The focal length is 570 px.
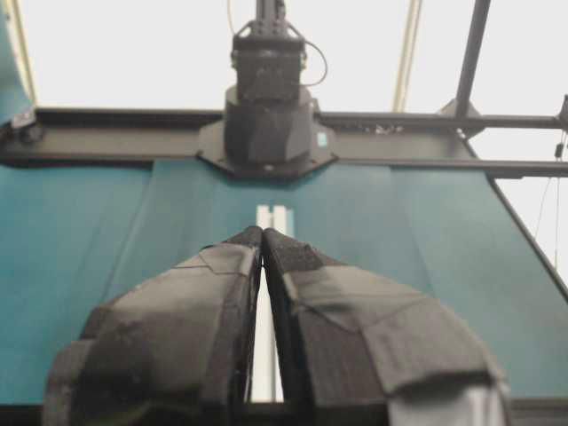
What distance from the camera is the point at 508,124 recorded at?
0.984 meters

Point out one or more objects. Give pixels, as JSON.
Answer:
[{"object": "rail", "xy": [273, 216]}]

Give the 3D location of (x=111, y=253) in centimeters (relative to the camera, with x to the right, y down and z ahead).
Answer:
(-18.9, 5.1, 65.7)

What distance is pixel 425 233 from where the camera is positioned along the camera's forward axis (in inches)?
27.36

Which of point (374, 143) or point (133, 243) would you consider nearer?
point (133, 243)

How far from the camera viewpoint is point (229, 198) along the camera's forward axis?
2.473 ft

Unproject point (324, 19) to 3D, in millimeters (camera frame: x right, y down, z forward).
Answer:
(97, -364, 1085)

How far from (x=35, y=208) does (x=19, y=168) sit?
0.136m

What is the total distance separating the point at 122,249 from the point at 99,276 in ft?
0.176

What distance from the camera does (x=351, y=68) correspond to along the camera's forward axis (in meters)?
1.141

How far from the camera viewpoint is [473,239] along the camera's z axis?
0.686m

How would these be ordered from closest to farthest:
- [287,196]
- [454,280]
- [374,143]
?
[454,280]
[287,196]
[374,143]

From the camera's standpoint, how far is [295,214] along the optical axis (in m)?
0.723

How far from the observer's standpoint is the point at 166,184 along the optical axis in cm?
78.6

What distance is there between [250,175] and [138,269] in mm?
234

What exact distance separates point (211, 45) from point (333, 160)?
1.327ft

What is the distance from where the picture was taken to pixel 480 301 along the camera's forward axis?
1.916ft

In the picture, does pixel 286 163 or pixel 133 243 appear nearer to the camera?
pixel 133 243
